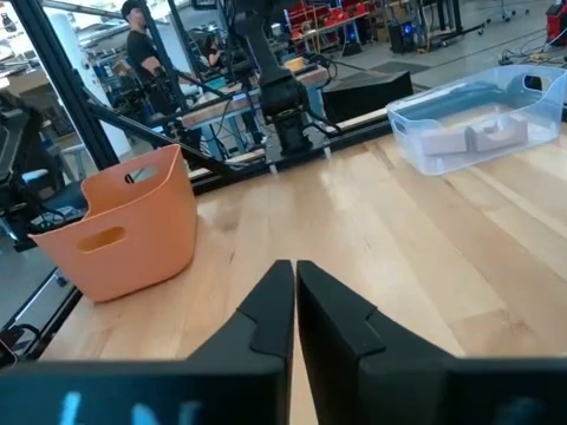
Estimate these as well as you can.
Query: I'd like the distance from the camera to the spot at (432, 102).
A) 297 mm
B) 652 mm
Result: B) 652 mm
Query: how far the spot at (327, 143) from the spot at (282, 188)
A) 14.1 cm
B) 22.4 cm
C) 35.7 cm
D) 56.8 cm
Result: A) 14.1 cm
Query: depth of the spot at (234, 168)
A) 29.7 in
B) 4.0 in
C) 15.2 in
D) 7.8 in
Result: A) 29.7 in
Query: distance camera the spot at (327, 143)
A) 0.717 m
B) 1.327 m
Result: A) 0.717 m
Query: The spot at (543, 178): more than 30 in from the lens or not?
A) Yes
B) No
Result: B) No
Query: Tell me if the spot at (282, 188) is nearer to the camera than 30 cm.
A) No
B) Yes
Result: A) No
